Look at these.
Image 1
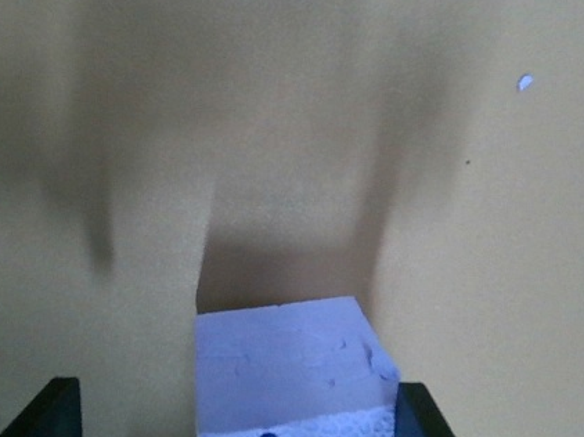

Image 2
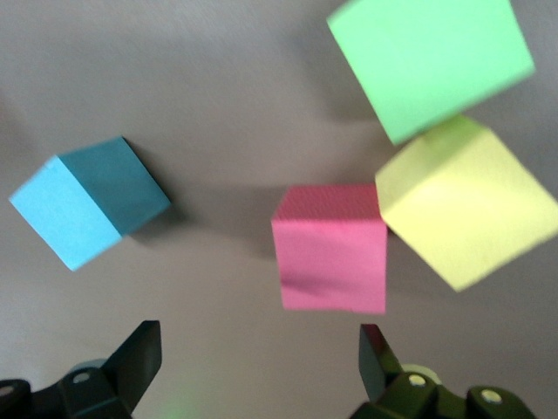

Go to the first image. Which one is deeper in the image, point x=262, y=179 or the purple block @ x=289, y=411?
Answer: Point x=262, y=179.
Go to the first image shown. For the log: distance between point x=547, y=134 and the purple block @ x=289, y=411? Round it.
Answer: Roughly 12 cm.
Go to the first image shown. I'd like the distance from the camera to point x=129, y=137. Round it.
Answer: Roughly 17 cm.
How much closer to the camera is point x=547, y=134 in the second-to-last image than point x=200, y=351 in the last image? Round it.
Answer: 14 cm.
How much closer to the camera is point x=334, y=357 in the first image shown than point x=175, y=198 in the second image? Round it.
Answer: 10 cm.
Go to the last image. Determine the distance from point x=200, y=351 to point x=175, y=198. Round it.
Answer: Roughly 16 cm.
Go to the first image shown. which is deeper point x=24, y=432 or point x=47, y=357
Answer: Point x=47, y=357.
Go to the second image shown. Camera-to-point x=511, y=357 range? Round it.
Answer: Roughly 26 cm.
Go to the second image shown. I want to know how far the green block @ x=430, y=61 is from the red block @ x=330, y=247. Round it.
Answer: Roughly 10 cm.
